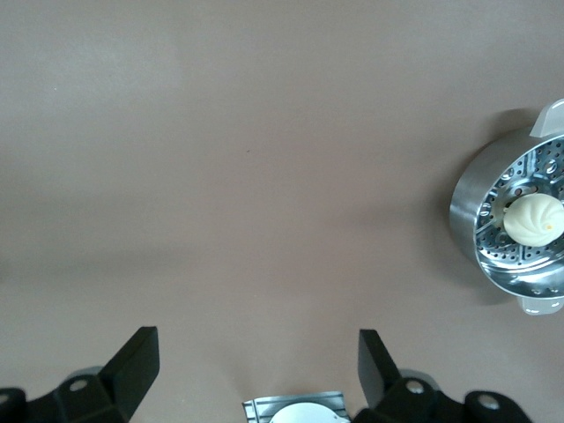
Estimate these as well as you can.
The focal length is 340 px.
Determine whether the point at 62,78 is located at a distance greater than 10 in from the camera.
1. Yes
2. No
1
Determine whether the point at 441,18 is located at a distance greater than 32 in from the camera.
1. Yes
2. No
2
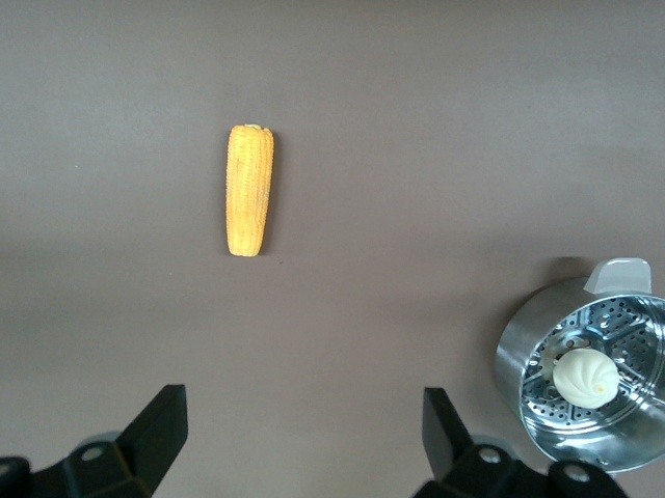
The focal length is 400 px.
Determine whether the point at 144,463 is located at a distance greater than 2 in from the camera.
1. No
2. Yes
2
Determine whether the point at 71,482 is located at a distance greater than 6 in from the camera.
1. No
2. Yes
1
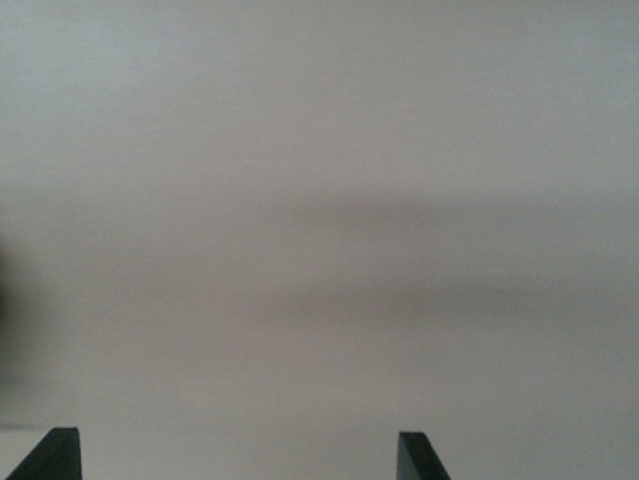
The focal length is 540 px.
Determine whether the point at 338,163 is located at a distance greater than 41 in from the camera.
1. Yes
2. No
2
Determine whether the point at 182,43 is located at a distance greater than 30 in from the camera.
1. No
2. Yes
1
